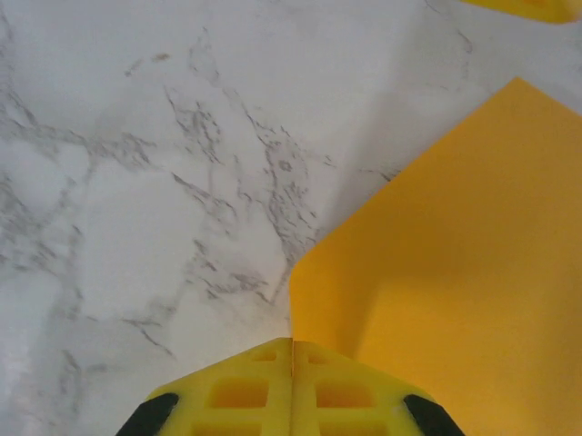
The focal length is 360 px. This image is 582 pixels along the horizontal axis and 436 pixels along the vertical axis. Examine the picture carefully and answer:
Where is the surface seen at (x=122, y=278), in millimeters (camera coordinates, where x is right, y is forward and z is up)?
(-53, 112, -18)

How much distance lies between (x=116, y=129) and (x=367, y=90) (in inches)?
4.18

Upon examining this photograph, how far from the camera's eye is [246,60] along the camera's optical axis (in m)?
0.16

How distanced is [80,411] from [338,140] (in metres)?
0.12

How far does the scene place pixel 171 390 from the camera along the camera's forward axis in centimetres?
6.5

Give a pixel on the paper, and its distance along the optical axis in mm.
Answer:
(455,272), 119 mm

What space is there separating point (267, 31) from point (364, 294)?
13.3 cm

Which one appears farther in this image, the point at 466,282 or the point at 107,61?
the point at 107,61

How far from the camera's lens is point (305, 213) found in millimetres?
128

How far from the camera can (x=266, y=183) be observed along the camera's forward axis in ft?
0.43

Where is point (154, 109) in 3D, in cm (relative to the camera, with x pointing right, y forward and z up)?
(-5.5, 14.4, 4.5)

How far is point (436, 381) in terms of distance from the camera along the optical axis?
104 mm

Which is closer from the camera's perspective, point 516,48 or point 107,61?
point 107,61

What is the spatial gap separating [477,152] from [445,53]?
6.3 centimetres

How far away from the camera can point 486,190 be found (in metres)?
0.13

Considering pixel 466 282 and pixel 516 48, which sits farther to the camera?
pixel 516 48

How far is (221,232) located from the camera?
0.401ft

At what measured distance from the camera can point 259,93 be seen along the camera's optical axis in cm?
15.3
